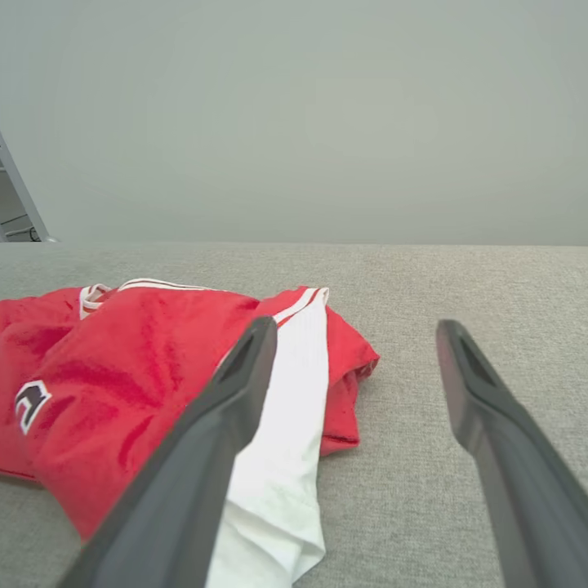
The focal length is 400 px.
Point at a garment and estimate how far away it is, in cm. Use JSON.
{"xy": [46, 398], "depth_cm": 18.0}
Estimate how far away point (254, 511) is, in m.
0.157
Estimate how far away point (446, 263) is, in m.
0.378
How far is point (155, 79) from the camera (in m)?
0.580
